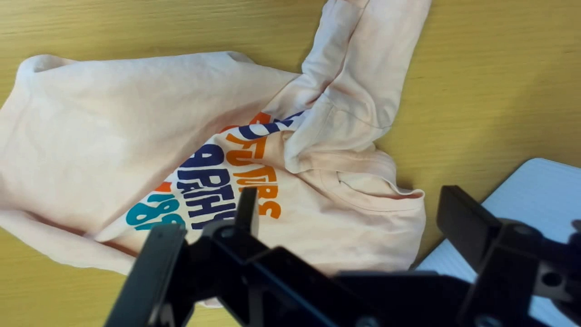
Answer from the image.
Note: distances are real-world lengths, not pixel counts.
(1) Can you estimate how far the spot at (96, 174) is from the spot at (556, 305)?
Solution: 37.5 cm
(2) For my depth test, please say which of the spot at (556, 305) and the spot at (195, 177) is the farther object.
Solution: the spot at (195, 177)
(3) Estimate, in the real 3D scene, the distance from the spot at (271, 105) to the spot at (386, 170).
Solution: 14.1 cm
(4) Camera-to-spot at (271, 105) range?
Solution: 33.6 cm
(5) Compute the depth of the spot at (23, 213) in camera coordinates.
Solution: 34.5 cm
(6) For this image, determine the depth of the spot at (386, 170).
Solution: 35.6 cm
